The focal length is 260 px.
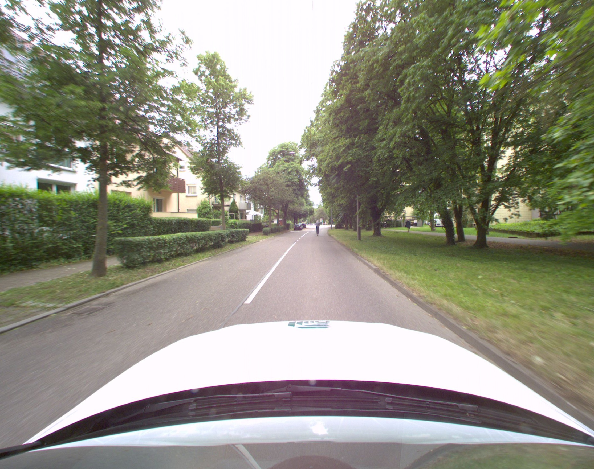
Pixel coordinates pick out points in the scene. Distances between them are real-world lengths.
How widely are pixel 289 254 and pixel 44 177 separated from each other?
11154 millimetres

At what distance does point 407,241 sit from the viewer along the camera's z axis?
63.0 feet

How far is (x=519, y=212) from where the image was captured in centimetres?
832

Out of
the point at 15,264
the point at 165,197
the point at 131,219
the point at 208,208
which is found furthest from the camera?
the point at 208,208

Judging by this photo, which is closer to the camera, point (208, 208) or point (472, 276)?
point (472, 276)

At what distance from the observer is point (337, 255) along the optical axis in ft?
39.5

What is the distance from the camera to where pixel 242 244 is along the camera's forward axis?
60.1 feet

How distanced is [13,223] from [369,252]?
1179 centimetres

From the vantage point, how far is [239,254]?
1283 cm

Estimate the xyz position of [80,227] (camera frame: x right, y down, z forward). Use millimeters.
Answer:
(-8124, -268, 9972)

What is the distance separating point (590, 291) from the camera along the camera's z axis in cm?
483

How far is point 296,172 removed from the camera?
2005 inches

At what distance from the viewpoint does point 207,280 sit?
7.15m

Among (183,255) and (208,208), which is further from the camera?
(208,208)

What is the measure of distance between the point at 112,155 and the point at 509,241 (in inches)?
778

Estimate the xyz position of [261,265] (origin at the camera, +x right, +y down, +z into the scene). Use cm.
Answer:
(-128, 109, 951)

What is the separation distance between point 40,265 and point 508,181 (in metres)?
15.8

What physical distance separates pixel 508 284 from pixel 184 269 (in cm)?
906

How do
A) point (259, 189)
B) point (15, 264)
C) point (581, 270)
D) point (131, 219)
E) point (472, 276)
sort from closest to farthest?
point (472, 276) → point (581, 270) → point (15, 264) → point (131, 219) → point (259, 189)

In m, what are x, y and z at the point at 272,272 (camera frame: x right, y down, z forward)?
(-0.74, 1.15, 8.19)

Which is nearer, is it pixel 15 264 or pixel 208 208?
pixel 15 264

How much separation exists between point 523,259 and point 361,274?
20.6ft

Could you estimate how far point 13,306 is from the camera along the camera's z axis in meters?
4.95
